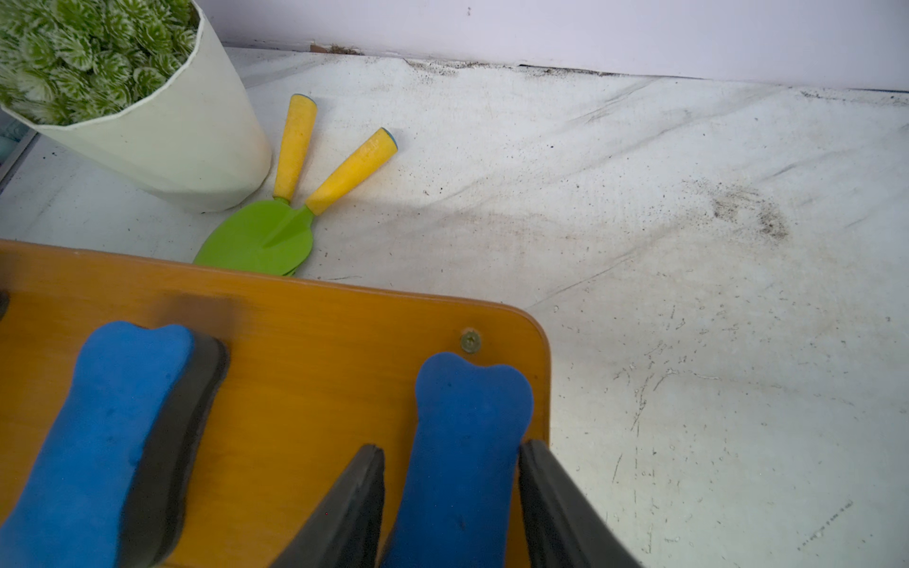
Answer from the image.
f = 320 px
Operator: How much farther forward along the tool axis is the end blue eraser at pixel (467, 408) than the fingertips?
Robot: Close to 0.7cm.
